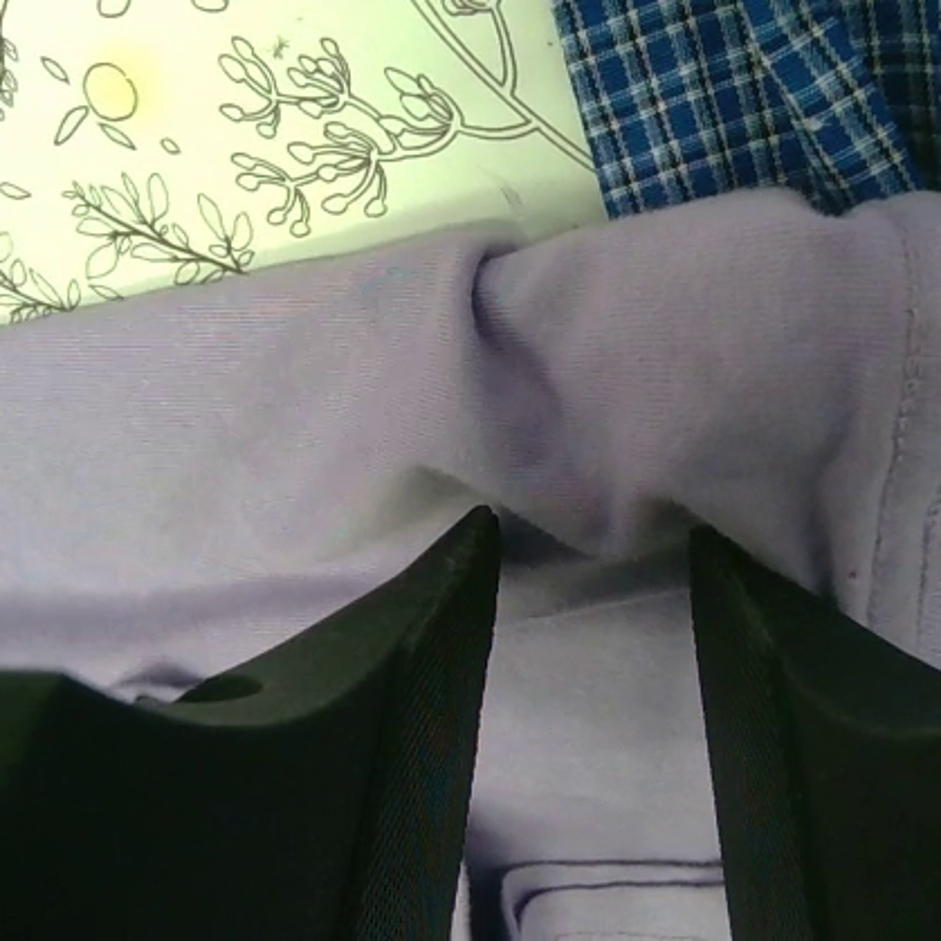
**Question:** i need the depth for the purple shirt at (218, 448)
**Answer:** The camera is 6.2 inches from the purple shirt at (218, 448).

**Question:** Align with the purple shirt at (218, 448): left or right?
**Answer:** It's left for the purple shirt at (218, 448).

